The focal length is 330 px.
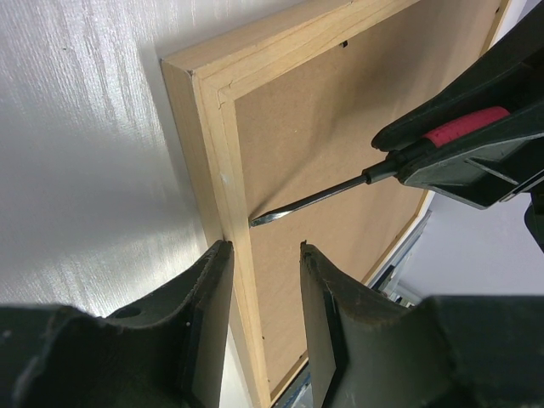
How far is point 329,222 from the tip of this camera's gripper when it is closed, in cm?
12.2

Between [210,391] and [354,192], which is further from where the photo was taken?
[354,192]

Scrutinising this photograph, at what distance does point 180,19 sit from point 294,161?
3.56 inches

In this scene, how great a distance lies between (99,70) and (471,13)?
32.7cm

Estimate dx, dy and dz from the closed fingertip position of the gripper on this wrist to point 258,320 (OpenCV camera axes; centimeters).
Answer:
(-0.6, 5.8, 7.2)

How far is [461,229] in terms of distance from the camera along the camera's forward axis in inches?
31.62

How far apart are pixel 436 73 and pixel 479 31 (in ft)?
0.336

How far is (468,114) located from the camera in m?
0.188

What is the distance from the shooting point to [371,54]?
0.185 m

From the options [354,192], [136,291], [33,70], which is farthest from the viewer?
[354,192]

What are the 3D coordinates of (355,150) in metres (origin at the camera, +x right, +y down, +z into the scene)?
(0.058, -0.038, 0.232)

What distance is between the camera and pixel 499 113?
0.185 metres

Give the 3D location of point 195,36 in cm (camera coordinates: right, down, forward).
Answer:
(-2.4, -5.4, 10.5)

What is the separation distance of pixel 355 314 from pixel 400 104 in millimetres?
233

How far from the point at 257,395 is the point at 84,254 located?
278 mm

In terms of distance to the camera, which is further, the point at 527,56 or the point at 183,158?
the point at 527,56

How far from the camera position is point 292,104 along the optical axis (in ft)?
0.487

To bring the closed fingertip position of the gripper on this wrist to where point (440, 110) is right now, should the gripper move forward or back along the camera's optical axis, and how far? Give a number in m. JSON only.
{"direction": "forward", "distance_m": 0.031}

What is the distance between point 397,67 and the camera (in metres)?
0.222

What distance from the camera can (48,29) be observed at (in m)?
0.075

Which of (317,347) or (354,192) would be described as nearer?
(317,347)

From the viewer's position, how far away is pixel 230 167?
12.7 centimetres

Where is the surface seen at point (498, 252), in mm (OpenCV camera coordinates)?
(526, 107, 770)

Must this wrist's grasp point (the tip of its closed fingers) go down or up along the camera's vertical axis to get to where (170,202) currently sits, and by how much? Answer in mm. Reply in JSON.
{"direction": "up", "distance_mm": 19}

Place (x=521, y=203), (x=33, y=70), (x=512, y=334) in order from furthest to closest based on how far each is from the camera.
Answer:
(x=521, y=203)
(x=33, y=70)
(x=512, y=334)

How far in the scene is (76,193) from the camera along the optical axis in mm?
99

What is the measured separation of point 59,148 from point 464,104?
0.633 ft
